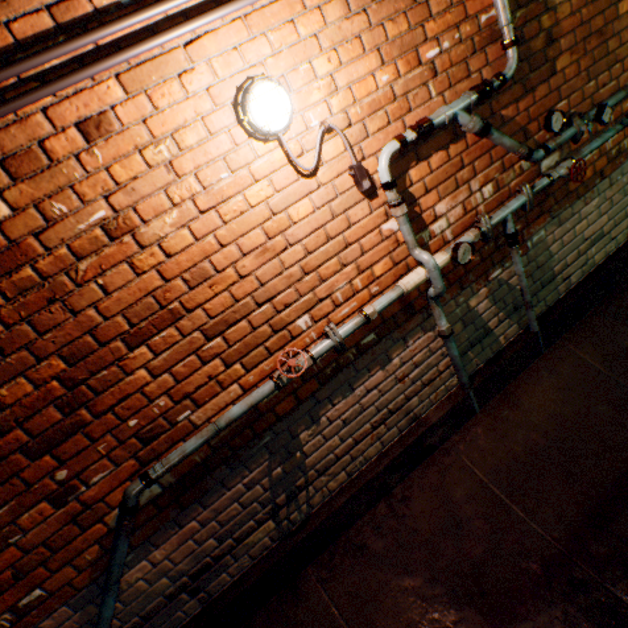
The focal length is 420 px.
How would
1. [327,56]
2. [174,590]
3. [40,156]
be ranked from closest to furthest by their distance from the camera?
[40,156] < [327,56] < [174,590]

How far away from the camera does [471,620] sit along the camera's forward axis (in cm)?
232

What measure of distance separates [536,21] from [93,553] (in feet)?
13.0

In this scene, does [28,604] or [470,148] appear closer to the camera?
[28,604]

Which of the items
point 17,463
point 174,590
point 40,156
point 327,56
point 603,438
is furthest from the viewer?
point 603,438

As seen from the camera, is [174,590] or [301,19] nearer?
[301,19]

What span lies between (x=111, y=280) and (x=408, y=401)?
1.99 meters

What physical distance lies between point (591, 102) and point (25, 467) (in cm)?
411

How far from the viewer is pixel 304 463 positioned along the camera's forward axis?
2.64 m

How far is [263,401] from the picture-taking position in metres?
2.40

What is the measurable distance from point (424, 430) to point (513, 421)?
26.5 inches

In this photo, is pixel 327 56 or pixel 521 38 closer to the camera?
pixel 327 56

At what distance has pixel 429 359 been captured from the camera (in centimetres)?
289

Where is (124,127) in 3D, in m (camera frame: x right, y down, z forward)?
(-0.79, -0.78, 1.80)

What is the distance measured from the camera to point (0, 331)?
5.86ft

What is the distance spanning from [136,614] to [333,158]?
2735mm

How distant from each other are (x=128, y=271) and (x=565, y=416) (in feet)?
9.70

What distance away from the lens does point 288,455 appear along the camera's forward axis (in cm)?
257

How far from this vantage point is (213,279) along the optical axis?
2.12 m

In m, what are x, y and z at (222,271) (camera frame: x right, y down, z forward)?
(-0.46, -0.21, 2.13)

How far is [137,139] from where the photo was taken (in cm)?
184

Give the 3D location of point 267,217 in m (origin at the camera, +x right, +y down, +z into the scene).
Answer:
(-0.24, -0.49, 2.16)

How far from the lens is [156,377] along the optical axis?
6.92ft
